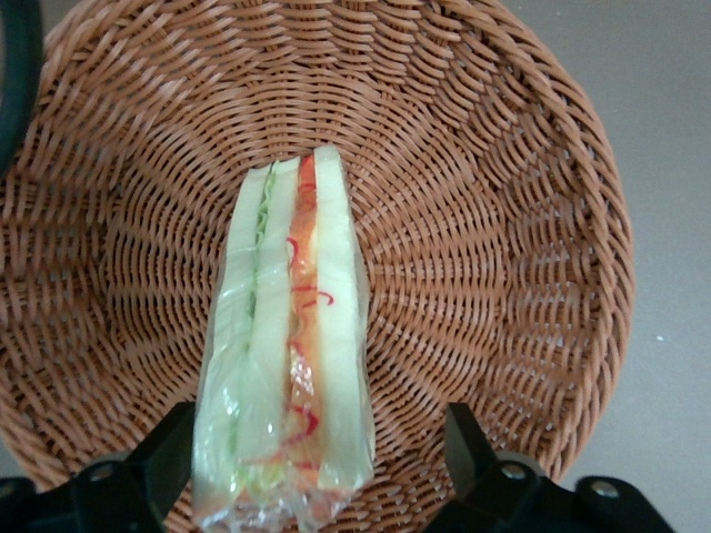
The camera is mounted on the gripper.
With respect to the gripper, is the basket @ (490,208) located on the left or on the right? right
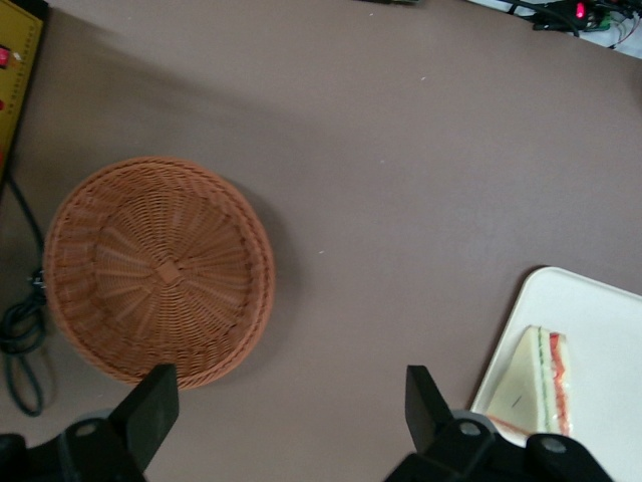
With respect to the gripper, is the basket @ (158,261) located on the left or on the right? left
